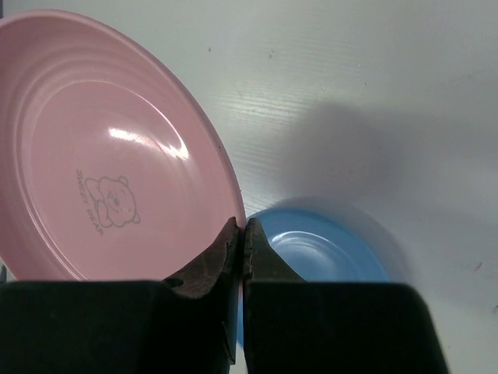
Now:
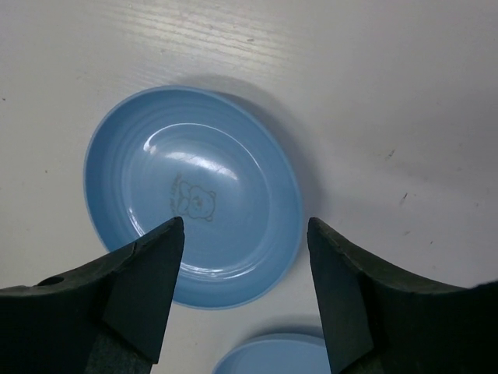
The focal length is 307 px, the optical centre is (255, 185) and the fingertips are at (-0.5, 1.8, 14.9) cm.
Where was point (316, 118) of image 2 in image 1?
[413, 232]
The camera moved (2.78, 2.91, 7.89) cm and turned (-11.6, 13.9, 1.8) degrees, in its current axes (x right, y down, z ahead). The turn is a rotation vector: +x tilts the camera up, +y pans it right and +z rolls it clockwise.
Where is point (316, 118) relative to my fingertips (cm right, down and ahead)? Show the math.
Match in image 1: (413, 232)
Lens distortion: small
Corrected for the turn = (413, 232) rotated by (11.6, -13.9, -1.8) degrees = (327, 164)
Shift in y = 164 - 118 = 46 px
Pixels from centre = 164 - 185 = -21 px
Depth = (focal length × move down - pixels from centre × move ahead) / shift = (307 × 2.91 - (-21) × 7.89) / 46 = (893.37 - (-165.69)) / 46 = 1059.06 / 46 = 23.0 cm
Right of the camera = (x - centre x) × depth / focal length = (316 - 255) × 23.0 / 307 = 4.6 cm
Down from the camera = (y - centre y) × depth / focal length = (118 - 185) × 23.0 / 307 = -5.0 cm
Offset = (right, down, depth) - fingertips = (4.6, -5.0, 23.0) - (-0.5, 1.8, 14.9) = (5.1, -6.8, 8.1) cm
Between the fingers? no
